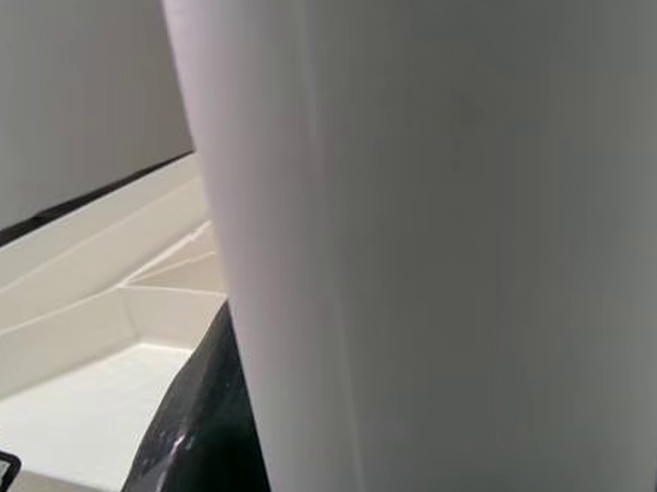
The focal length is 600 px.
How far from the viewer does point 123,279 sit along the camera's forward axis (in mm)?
376

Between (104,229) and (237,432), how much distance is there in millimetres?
373

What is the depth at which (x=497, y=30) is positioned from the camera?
0.141 feet

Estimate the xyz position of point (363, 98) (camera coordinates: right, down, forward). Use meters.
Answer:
(0.003, -0.012, 0.047)

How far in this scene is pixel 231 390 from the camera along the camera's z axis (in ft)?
0.220

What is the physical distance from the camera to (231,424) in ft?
0.212

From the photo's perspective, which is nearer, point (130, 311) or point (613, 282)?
point (613, 282)

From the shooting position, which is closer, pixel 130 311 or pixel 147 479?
pixel 147 479

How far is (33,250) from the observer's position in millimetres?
391

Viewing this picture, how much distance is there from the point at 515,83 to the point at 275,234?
0.98 inches

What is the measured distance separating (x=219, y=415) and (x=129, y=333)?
0.306 metres

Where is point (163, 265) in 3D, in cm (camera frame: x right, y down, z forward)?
(-9.9, 1.1, 37.3)

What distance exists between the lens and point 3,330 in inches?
12.79

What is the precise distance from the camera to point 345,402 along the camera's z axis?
0.195 ft

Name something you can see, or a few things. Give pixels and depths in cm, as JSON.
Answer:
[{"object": "leg", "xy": [455, 191], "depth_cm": 4.9}]

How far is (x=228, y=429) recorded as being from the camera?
64mm
